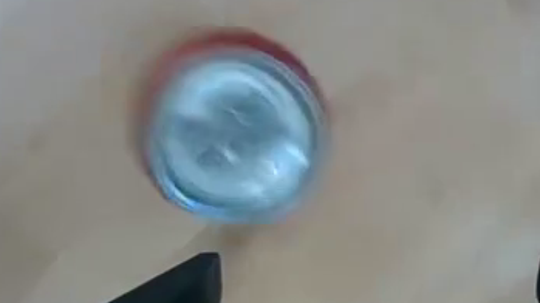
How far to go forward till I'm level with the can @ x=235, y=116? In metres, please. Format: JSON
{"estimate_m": 0.170}
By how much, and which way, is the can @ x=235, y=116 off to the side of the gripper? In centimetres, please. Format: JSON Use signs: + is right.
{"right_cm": -6.0}
